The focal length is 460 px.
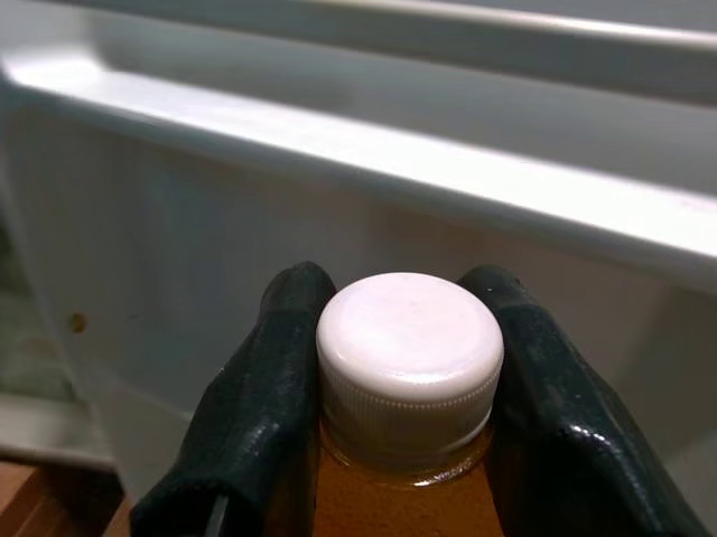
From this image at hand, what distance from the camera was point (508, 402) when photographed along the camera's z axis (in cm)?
6.5

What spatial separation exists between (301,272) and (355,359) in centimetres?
2.9

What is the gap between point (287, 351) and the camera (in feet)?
0.21

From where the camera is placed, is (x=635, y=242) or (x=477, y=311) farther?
(x=635, y=242)

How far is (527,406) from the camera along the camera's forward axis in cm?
6.0

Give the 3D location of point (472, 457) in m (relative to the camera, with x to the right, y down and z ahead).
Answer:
(0.017, 0.029, 0.068)

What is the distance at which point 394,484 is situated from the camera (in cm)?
6.8

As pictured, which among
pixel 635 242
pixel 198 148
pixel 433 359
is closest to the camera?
pixel 433 359

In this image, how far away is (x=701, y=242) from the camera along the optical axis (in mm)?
116

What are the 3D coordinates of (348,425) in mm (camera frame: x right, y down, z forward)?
(-1, 23, 65)

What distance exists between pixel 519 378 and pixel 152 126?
15.8 cm

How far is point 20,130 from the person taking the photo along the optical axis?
20.9 cm

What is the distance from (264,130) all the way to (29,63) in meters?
0.12

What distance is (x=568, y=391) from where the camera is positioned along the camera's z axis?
2.31 inches

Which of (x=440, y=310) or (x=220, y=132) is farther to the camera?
(x=220, y=132)

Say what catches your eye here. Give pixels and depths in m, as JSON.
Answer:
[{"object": "white cap", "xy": [409, 336], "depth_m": 0.066}]

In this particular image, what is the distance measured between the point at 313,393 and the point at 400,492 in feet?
0.07

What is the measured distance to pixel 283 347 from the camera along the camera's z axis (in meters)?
0.07
